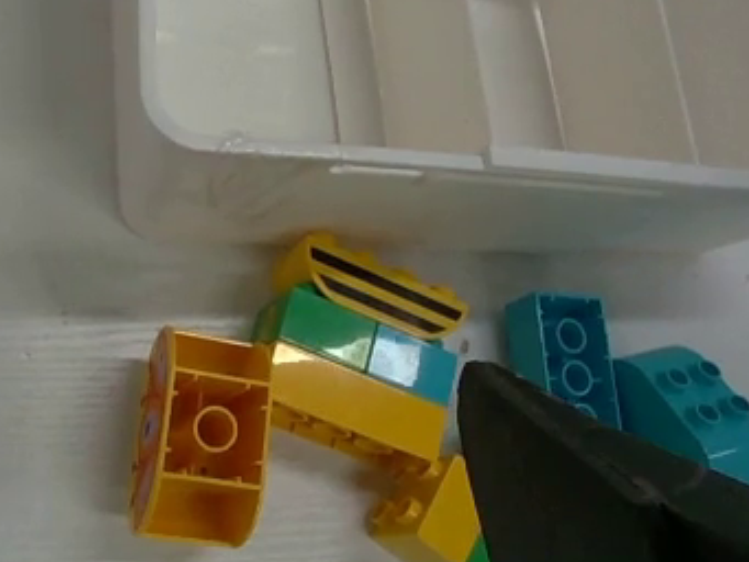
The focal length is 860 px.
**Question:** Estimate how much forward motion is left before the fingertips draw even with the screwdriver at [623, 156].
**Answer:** Not found.

**Question:** Distance from the jaw tips to the yellow brick at [203, 446] along the approach axis?
**Answer:** 3.6 centimetres.

